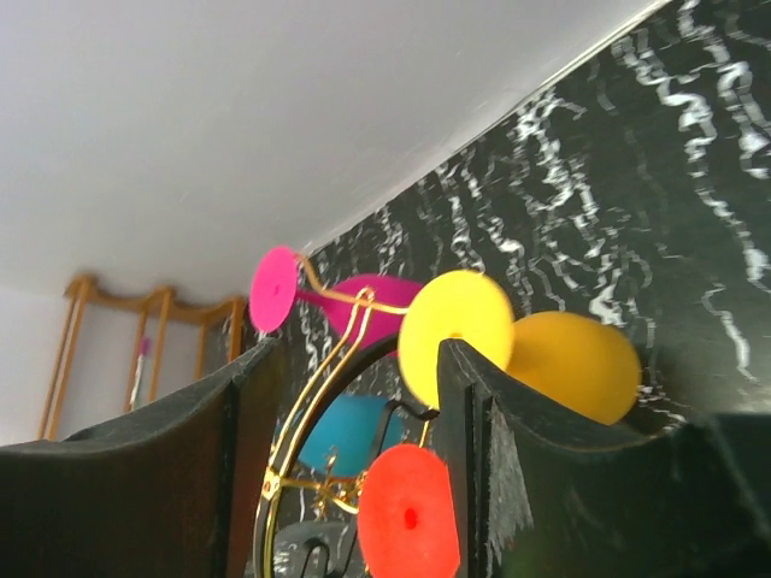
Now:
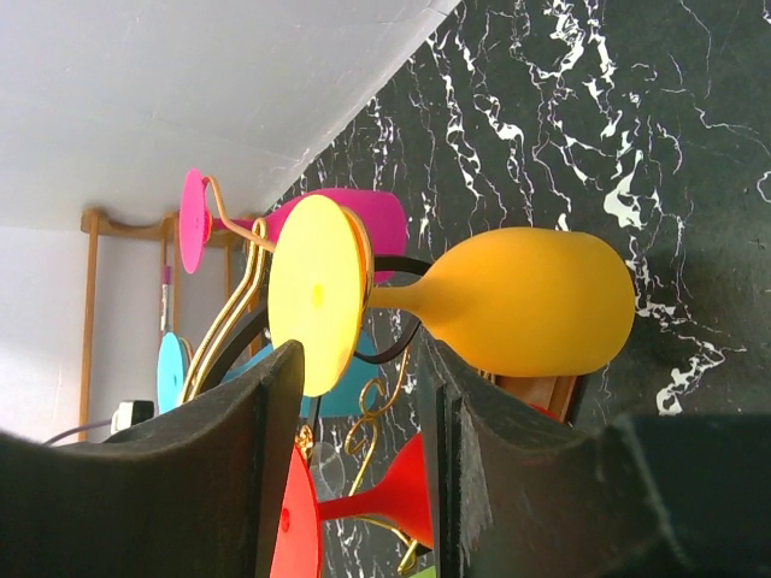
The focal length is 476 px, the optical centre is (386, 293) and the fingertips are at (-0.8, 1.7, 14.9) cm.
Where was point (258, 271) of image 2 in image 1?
[363, 327]
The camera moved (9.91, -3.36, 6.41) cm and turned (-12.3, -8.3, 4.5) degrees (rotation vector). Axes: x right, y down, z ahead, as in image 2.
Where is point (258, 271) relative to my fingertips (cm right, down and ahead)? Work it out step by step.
Match in image 1: (363, 327)
Lens distortion: small
With the camera's turn undone = (363, 327) rotated by (12.3, 8.3, -4.5) degrees = (431, 223)
Parallax in x = 431 - 258 = 173 px
Pixels from centre = 431 - 386 = 45 px
Depth = (focal length * move right - pixels from centre * move ahead) / parallax = (476 * 9.91 - 45 * 6.41) / 173 = (4717.16 - 288.45) / 173 = 4428.71 / 173 = 25.6 cm
Right of the camera = (x - centre x) * depth / focal length = (258 - 386) * 25.6 / 476 = -6.9 cm
Down from the camera = (y - centre y) * depth / focal length = (271 - 293) * 25.6 / 476 = -1.2 cm
From the fingertips = (right, down, depth) - fingertips = (-6.9, -1.2, 25.6) - (-0.8, 1.7, 14.9) = (-6.1, -2.9, 10.7) cm
Between the fingers? no
